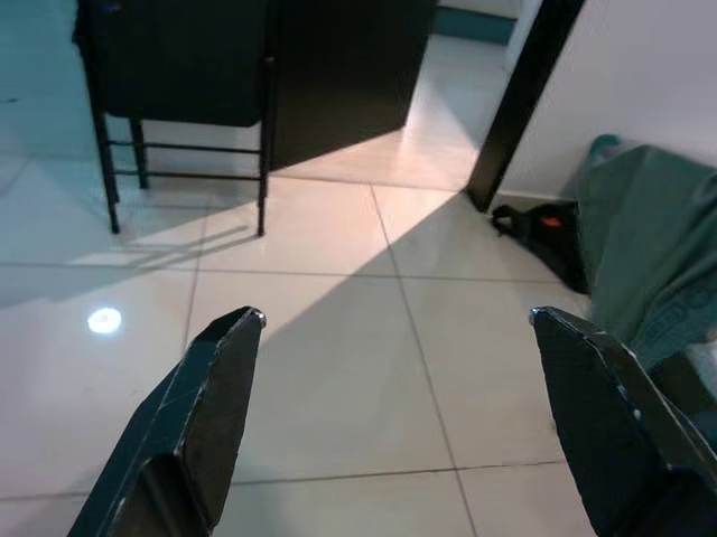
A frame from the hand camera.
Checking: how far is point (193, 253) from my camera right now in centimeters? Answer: 115.4 cm.
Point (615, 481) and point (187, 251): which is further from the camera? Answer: Point (187, 251).
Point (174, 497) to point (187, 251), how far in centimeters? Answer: 116.1 cm.
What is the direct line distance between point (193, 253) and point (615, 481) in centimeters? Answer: 117.8 cm.
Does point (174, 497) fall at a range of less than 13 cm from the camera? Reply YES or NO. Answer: YES.
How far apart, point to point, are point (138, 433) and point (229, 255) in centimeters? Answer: 114.5 cm.
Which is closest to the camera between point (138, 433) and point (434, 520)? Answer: Point (138, 433).
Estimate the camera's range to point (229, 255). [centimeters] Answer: 117.1 cm.
